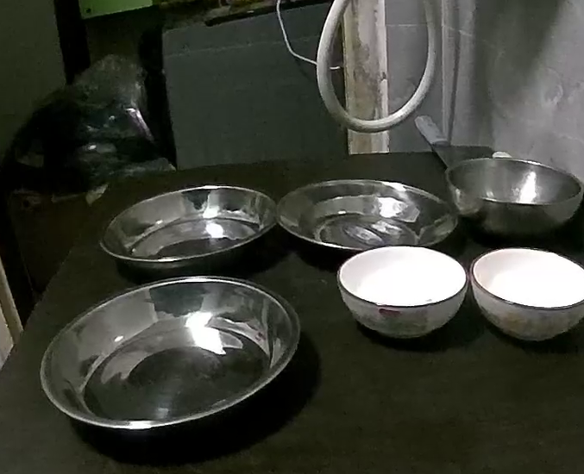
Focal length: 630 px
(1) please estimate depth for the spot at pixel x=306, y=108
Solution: Roughly 141.2 centimeters
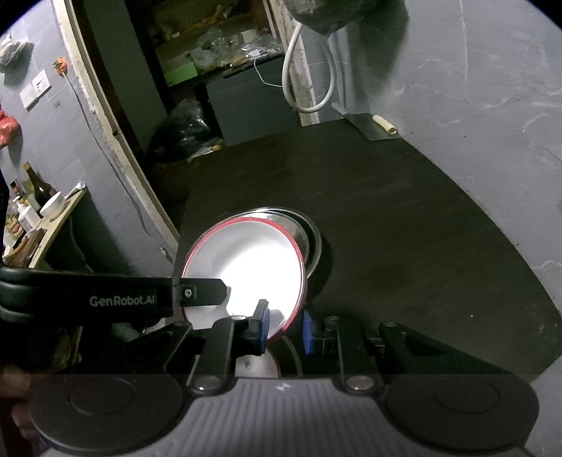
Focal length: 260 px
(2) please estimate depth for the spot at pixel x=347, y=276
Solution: Roughly 30.1 centimeters
